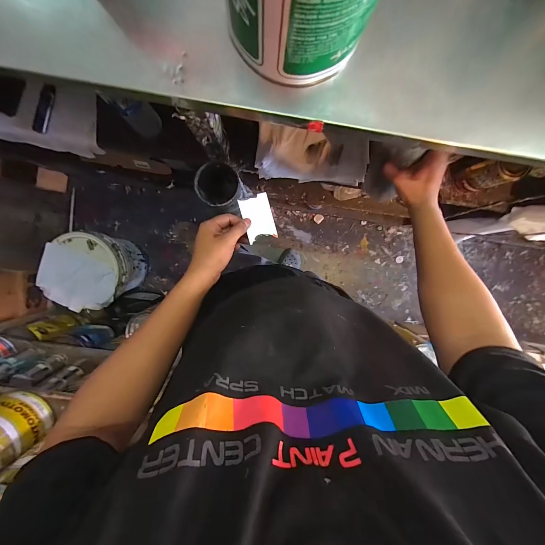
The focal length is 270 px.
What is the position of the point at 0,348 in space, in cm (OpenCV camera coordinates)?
(-84.1, 23.7, 82.7)

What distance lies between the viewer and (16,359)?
81.5 centimetres

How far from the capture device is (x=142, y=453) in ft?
0.58

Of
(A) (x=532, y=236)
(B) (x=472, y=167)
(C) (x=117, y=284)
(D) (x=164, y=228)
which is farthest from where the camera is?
(D) (x=164, y=228)

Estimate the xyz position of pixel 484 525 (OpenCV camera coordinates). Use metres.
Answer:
(0.109, 0.129, 0.137)

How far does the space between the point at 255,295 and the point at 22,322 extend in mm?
1187

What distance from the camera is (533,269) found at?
4.491 feet

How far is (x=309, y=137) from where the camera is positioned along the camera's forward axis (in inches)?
24.45

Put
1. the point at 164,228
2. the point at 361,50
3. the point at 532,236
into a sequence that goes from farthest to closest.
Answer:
the point at 164,228, the point at 532,236, the point at 361,50

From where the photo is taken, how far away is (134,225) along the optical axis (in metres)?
1.30

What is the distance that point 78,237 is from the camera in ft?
3.30

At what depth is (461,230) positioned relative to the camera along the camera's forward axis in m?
0.83

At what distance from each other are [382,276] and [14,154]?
1696 mm

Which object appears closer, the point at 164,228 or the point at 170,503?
the point at 170,503

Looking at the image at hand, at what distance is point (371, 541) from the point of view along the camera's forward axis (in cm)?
13.3

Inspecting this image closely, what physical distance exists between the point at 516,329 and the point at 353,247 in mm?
960

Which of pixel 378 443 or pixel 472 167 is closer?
pixel 378 443

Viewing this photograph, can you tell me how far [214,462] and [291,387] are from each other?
90mm

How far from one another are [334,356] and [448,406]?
3.77 inches

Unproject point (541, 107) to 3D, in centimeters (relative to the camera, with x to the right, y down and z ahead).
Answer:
(35.5, -21.7, 35.2)

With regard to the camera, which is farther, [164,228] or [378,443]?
[164,228]

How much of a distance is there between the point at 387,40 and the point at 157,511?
0.71m

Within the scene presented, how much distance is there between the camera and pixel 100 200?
1271 mm
